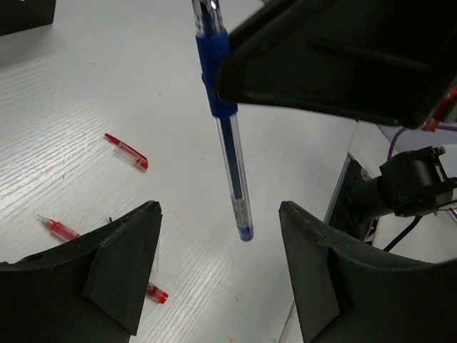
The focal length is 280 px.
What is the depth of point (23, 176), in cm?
21.9
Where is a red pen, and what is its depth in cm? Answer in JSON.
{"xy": [124, 149], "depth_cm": 27.7}
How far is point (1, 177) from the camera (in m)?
0.21
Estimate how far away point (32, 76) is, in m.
0.25
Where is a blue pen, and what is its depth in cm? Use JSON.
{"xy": [213, 44], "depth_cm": 8.9}
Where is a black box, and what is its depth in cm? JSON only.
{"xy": [19, 14], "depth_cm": 24.4}
